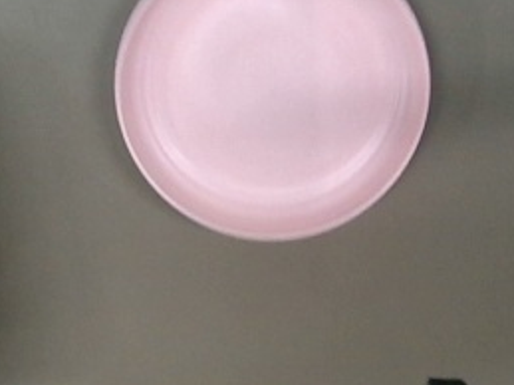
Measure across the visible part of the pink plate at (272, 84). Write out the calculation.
Actual size ≈ 20.2 cm
Opposite edges: (114, 86), (431, 86)
Size in pixels = 431 - 114 = 317 px
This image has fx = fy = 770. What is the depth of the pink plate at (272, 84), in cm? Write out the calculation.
Depth = focal length × actual size / size in pixels = 770 × 20.2 / 317 = 49.1 cm
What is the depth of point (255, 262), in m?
0.54
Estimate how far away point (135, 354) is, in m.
0.56
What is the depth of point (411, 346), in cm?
56.3
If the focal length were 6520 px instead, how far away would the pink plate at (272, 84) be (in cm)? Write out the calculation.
Depth = focal length × actual size / size in pixels = 6520 × 20.2 / 317 = 415.5 cm
